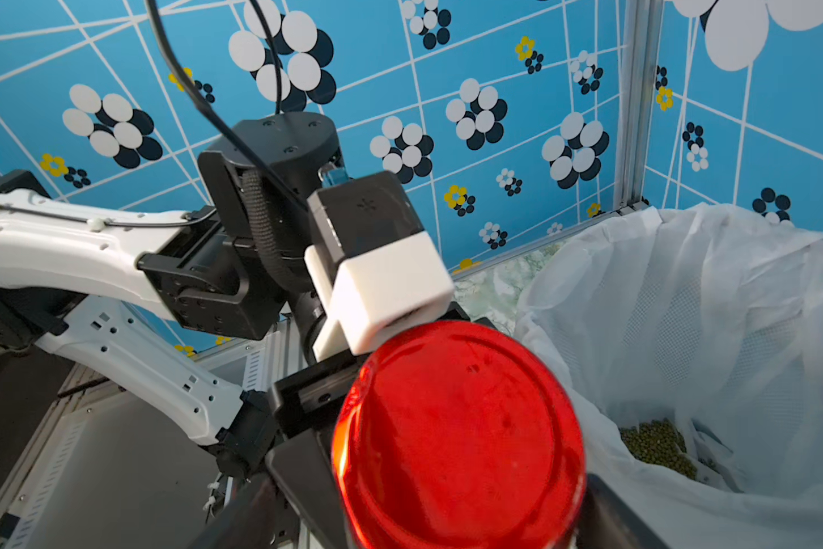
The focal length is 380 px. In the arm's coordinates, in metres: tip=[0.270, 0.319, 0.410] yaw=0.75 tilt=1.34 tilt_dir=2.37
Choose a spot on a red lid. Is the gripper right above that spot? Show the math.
Red lid: pixel (462, 465)
Going straight down, the gripper lands at: (416, 496)
Error right in the image ≈ 0.014 m
Error up in the image ≈ -0.002 m
Image right, in the arm's axes = (cos(yaw), sin(yaw)) = (cos(0.75), sin(0.75)) = (0.732, 0.682)
Image up, in the arm's axes = (-sin(yaw), cos(yaw)) = (-0.682, 0.732)
Move = error right * image right + error up * image up = 0.014 * (0.732, 0.682) + (-0.002) * (-0.682, 0.732) = (0.012, 0.008) m
Goal = tip + move = (0.270, 0.319) + (0.012, 0.008) = (0.282, 0.327) m
Length of the move = sqrt(0.012^2 + 0.008^2) = 0.014 m
Lined up (within 0.02 m)? 0.014 < 0.02, so yes
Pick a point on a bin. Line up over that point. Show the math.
Bin: pixel (731, 330)
Going straight down, the gripper lands at: (416, 496)
Error right in the image ≈ 0.248 m
Error up in the image ≈ 0.199 m
Image right, in the arm's axes = (cos(yaw), sin(yaw)) = (cos(0.75), sin(0.75)) = (0.732, 0.682)
Image up, in the arm's axes = (-sin(yaw), cos(yaw)) = (-0.682, 0.732)
Move = error right * image right + error up * image up = 0.248 * (0.732, 0.682) + 0.199 * (-0.682, 0.732) = (0.046, 0.315) m
Goal = tip + move = (0.270, 0.319) + (0.046, 0.315) = (0.316, 0.634) m
Length of the move = sqrt(0.046^2 + 0.315^2) = 0.318 m
Already lined up (within 0.02 m)? 0.318 >= 0.02, so no
